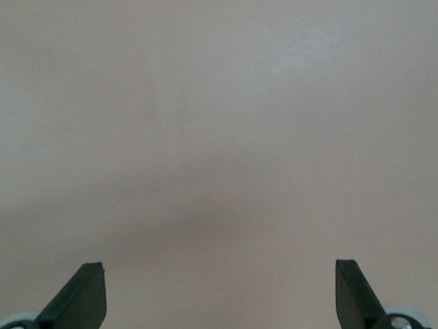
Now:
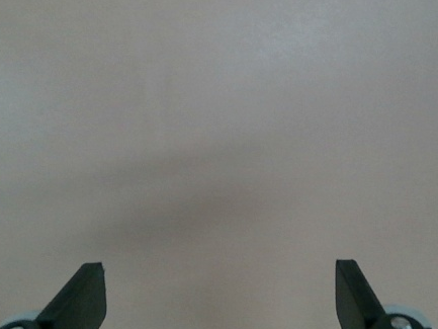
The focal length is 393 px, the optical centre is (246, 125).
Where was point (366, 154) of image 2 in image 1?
[383, 169]
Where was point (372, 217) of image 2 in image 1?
[390, 233]
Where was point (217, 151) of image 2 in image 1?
[233, 168]
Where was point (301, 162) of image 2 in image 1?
[318, 178]
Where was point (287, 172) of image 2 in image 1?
[303, 189]
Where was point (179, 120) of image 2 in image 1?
[193, 138]
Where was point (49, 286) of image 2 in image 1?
hidden
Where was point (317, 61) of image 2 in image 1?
[332, 76]
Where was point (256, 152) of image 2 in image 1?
[272, 169]
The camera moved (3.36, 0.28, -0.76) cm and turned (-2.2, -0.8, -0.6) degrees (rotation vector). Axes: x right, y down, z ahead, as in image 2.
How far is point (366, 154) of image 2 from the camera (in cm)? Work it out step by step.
Same point in image 1: (383, 169)
Lens distortion: small
With the camera's turn undone = (383, 169) rotated by (2.2, 0.8, 0.6) degrees = (388, 155)
Parallax in x = 388 - 366 = 22 px
Pixels from centre = 388 - 246 = 142 px
Depth = (focal length · move right - pixels from centre · move ahead) / parallax = (393 · 3.36 - 142 · (-0.76)) / 22 = (1320.48 - (-107.92)) / 22 = 1428.4 / 22 = 64.9 cm
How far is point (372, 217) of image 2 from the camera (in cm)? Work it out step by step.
Same point in image 1: (390, 233)
Lens distortion: small
With the camera's turn undone = (390, 233) rotated by (2.2, 0.8, 0.6) degrees = (394, 219)
Parallax in x = 394 - 372 = 22 px
Pixels from centre = 394 - 246 = 148 px
Depth = (focal length · move right - pixels from centre · move ahead) / parallax = (393 · 3.36 - 148 · (-0.76)) / 22 = (1320.48 - (-112.48)) / 22 = 1432.96 / 22 = 65.1 cm
